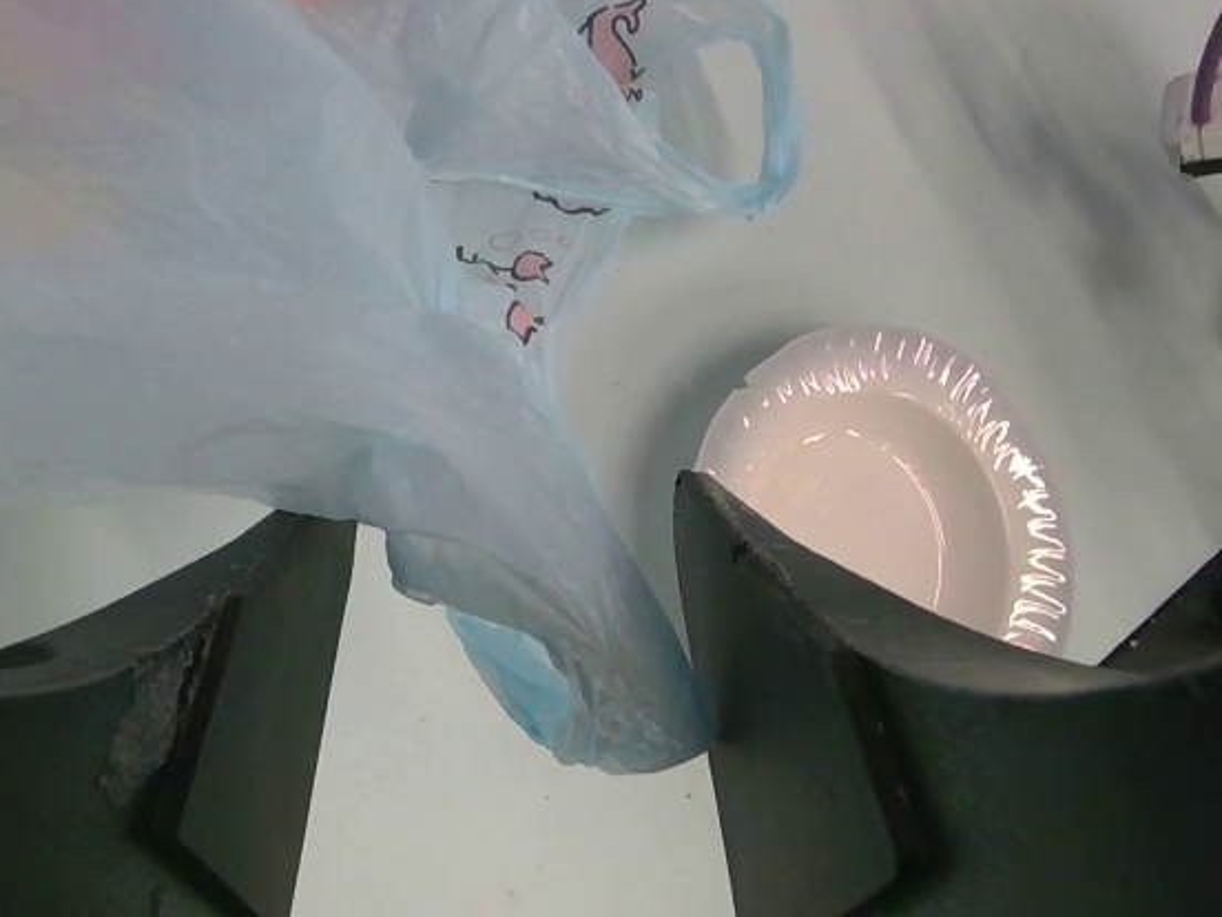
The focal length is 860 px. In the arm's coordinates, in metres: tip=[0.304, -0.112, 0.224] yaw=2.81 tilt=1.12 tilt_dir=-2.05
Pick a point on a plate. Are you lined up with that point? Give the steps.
Plate: at (871, 439)
Spot straight below the gripper: (373, 530)
Error right in the picture ≈ 0.238 m
Error up in the picture ≈ 0.044 m
Picture right, in the arm's axes = (cos(yaw), sin(yaw)) = (cos(2.81), sin(2.81)) = (-0.946, 0.326)
Picture up, in the arm's axes = (-sin(yaw), cos(yaw)) = (-0.326, -0.946)
Move = error right × picture right + error up × picture up = 0.238 × (-0.946, 0.326) + 0.044 × (-0.326, -0.946) = (-0.239, 0.036) m
Goal = tip + move = (0.304, -0.112) + (-0.239, 0.036) = (0.065, -0.076) m
Distance to move = √((-0.239)² + 0.036²) = 0.242 m
Lined up (within 0.02 m)? 0.242 ≥ 0.02, so no
